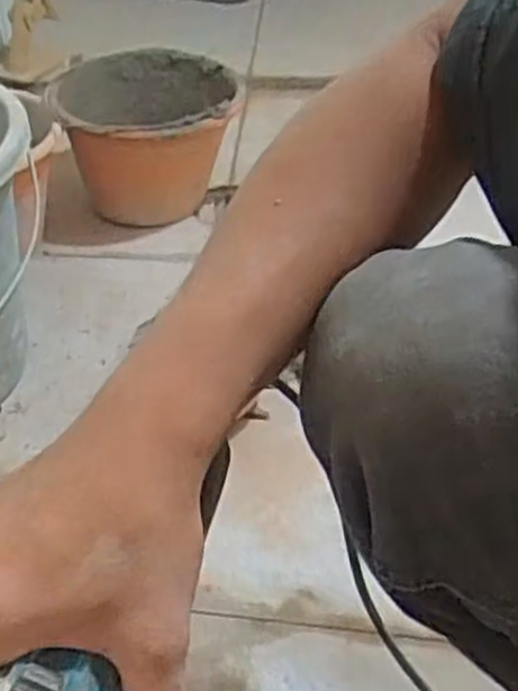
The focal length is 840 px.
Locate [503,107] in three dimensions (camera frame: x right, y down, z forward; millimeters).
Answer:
(94, -93, 348)

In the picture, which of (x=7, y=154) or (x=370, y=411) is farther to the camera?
(x=7, y=154)

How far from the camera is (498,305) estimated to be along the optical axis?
0.314 m

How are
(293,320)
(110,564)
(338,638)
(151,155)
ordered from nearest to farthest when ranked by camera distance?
1. (110,564)
2. (293,320)
3. (338,638)
4. (151,155)

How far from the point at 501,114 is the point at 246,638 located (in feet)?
1.529

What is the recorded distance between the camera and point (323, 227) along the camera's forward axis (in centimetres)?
36.8

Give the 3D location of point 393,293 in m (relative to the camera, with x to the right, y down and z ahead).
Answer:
(0.049, -0.019, 0.326)

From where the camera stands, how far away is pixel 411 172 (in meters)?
0.389

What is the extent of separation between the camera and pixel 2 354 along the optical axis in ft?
2.713

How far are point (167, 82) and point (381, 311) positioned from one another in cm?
94.5

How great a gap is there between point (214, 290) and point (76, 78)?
0.859 metres

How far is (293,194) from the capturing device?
14.53 inches

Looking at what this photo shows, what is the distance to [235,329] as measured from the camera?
0.339m

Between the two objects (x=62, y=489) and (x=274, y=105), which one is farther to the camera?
(x=274, y=105)

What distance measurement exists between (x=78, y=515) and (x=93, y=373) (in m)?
0.619

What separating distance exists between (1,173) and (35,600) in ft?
1.529

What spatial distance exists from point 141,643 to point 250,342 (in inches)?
4.89

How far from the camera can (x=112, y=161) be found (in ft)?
3.346

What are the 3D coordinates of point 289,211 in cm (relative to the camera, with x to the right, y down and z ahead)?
(1.2, -5.7, 36.4)

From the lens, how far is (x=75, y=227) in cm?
111.3

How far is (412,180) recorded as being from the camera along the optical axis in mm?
392

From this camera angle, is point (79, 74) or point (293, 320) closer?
point (293, 320)

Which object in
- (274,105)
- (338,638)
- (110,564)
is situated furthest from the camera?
(274,105)
